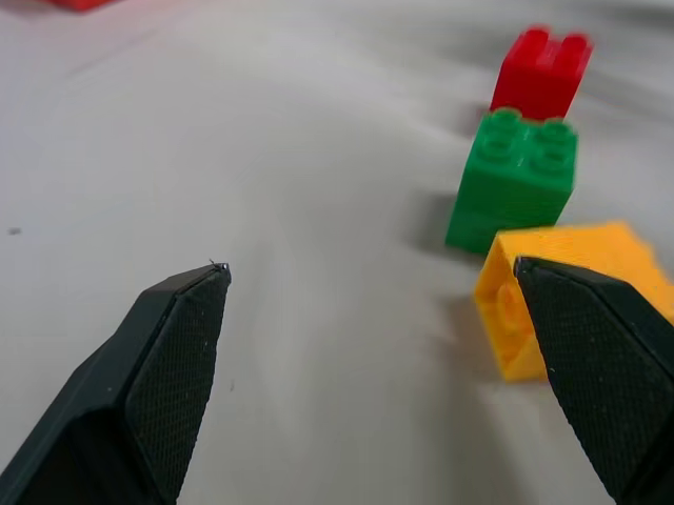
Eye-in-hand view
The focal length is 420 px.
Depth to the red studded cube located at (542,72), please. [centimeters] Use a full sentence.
In this image, the depth of the red studded cube located at (542,72) is roughly 17.0 cm.
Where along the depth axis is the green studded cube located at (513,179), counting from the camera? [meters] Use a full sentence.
The depth of the green studded cube located at (513,179) is 0.125 m.
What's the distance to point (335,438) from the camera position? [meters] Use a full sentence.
The camera sees point (335,438) at a depth of 0.105 m.
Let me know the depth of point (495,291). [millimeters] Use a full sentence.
The camera sees point (495,291) at a depth of 126 mm.
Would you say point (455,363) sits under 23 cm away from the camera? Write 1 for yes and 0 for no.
1
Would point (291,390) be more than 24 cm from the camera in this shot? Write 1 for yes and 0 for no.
0
